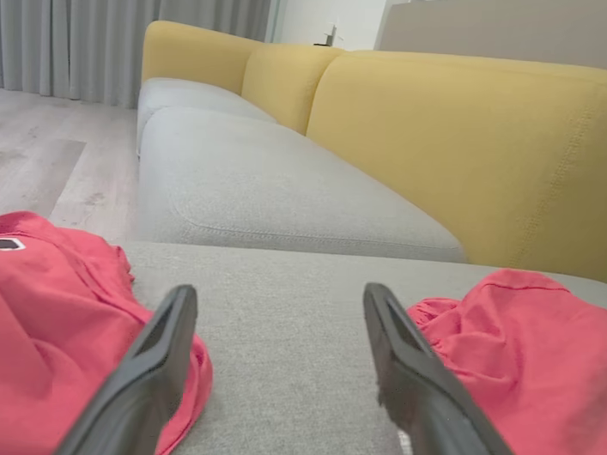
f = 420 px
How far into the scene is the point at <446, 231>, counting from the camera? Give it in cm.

Roughly 84.6 cm from the viewpoint.

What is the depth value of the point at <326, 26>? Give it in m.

2.415 m or so.

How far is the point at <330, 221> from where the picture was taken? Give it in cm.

The depth is 69.7 cm.

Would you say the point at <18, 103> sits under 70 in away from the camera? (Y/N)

N

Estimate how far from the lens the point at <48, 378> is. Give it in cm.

It's about 17.7 cm away.

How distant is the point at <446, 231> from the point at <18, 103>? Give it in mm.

Just about 2899 mm.

